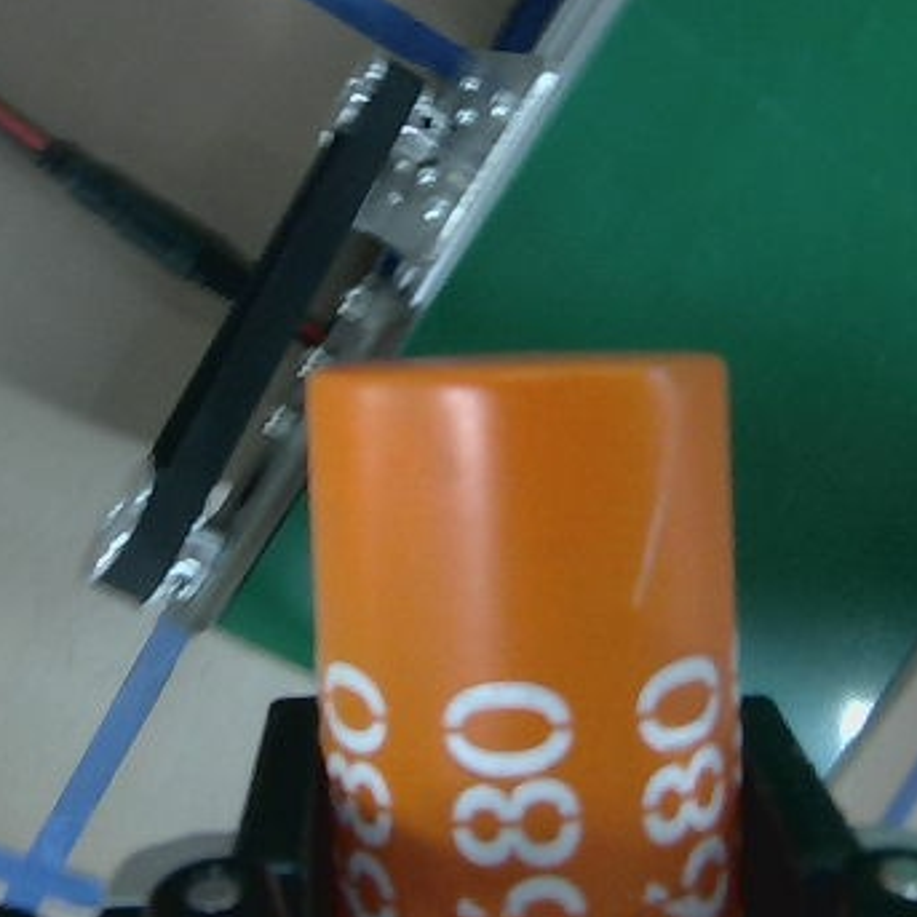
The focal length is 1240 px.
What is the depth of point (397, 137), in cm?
26.7
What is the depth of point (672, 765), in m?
0.124
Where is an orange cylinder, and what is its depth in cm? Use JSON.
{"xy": [519, 640], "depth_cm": 12.0}
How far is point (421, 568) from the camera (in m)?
0.124
